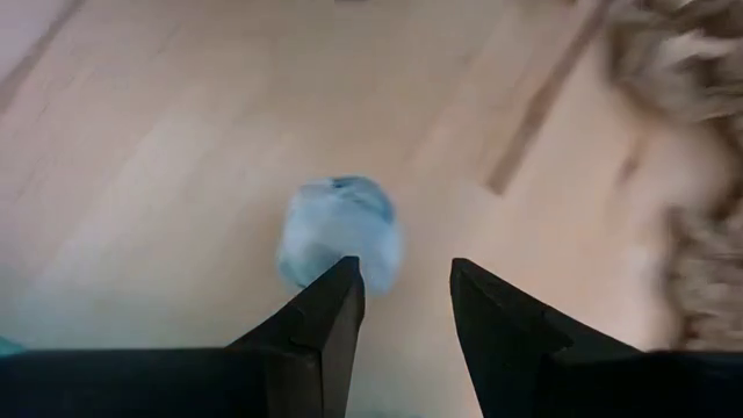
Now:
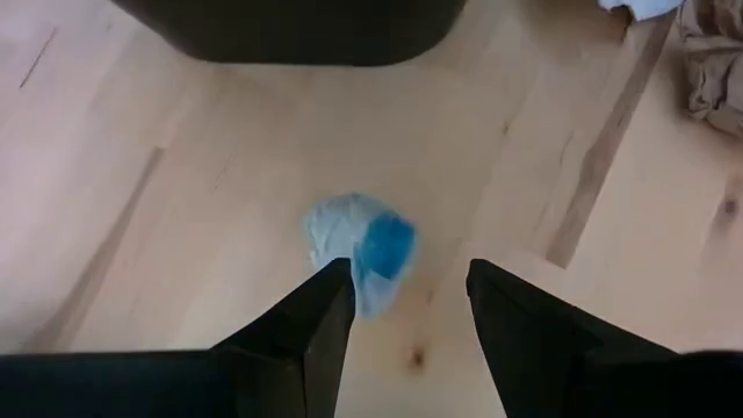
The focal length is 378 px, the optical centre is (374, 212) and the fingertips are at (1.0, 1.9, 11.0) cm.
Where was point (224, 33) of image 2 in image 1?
out of view
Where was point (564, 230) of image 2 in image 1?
[504, 163]
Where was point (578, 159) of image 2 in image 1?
[525, 101]
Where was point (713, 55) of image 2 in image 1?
[643, 31]
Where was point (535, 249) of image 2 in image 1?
[477, 178]
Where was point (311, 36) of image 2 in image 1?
out of view
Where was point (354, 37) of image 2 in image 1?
out of view
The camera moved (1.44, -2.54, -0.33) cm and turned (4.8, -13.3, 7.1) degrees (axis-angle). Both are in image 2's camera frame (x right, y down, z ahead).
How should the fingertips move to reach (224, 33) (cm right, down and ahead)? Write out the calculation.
In image 1: out of view, so can't triangulate
Depth by eye ≈ 14.1 cm
Right of the camera ≈ -5.7 cm
Down from the camera ≈ -6.8 cm
Offset = (right, down, depth) − fingertips = (-5.7, -6.8, 14.1) − (1.0, 1.9, 11.0) = (-6.7, -8.7, 3.1) cm
Between the fingers? no
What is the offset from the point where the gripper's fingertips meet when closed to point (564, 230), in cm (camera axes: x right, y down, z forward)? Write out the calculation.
In image 1: (504, 163)
Lens distortion: small
Without the rotation = (504, 163) rotated by (-4.8, 13.3, -7.1) degrees = (604, 168)
Disparity in y = 168 − 230 = -62 px
Pixels from centre = 168 − 212 = -44 px
Depth = (focal length × move down − pixels from centre × move ahead) / disparity = (378 × (-2.54) − (-44) × (-0.33)) / (-62) = (-960.12 − 14.52) / (-62) = -974.64 / (-62) = 15.7 cm
Right of the camera = (x − centre x) × depth / focal length = (564 − 374) × 15.7 / 378 = 7.9 cm
Down from the camera = (y − centre y) × depth / focal length = (230 − 212) × 15.7 / 378 = 0.7 cm
Offset = (right, down, depth) − fingertips = (7.9, 0.7, 15.7) − (1.0, 1.9, 11.0) = (6.9, -1.2, 4.7) cm
Between the fingers? no
